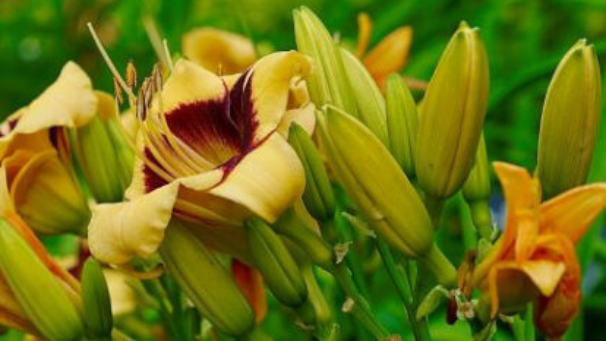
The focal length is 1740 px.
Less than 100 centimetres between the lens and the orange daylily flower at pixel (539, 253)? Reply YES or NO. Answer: YES
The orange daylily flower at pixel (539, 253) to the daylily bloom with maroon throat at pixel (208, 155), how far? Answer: Estimated: 145 millimetres.
